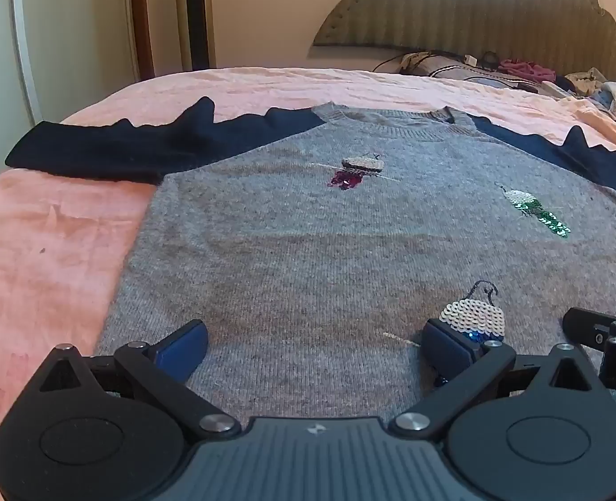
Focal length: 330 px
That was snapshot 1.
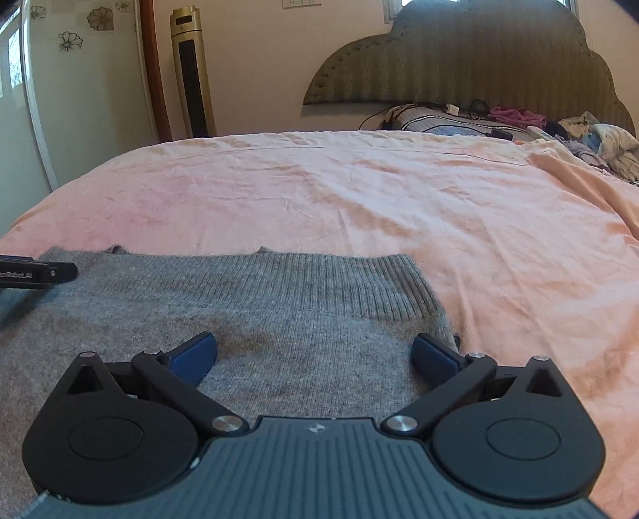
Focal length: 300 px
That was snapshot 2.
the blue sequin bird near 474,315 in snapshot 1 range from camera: 14.8 cm
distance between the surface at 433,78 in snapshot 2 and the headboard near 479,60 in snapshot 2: 25.6 cm
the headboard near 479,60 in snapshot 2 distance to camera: 92.5 cm
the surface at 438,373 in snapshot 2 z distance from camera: 9.8 cm
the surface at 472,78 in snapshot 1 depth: 80.4 cm
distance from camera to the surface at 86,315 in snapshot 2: 15.3 cm
